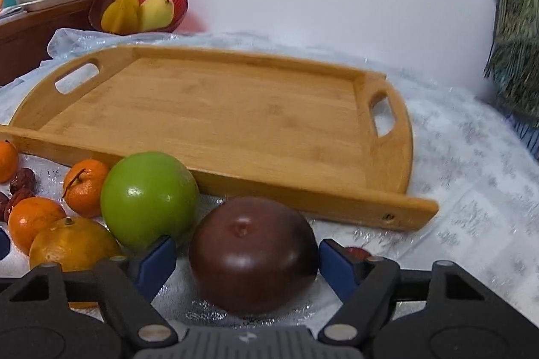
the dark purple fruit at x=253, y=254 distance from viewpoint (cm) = 11.9
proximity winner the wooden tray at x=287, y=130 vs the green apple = green apple
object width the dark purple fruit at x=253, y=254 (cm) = 5.3
